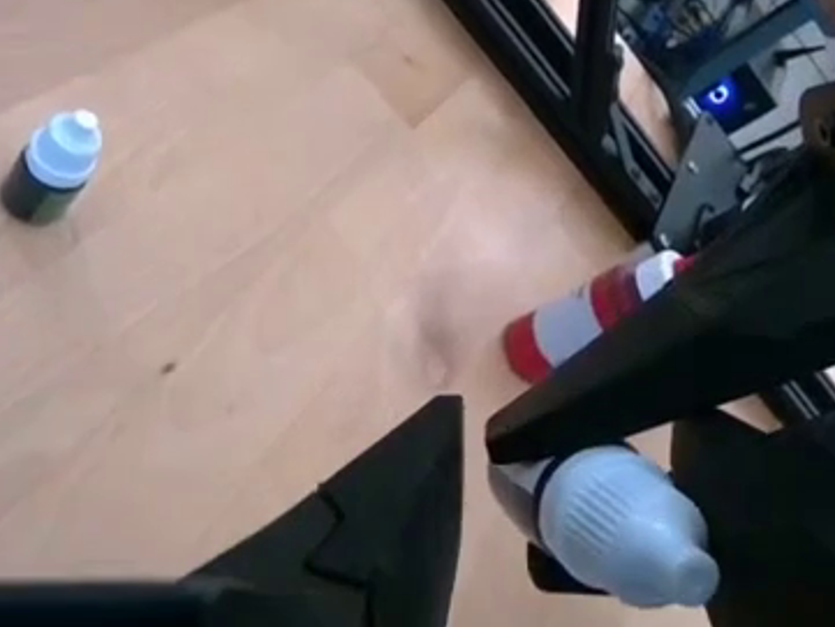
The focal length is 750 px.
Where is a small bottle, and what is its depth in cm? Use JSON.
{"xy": [630, 528], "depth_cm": 10.1}
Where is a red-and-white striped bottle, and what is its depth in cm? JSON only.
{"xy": [577, 320], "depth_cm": 34.6}
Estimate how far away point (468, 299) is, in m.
0.362
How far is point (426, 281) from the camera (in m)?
0.349
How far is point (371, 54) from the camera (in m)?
0.385
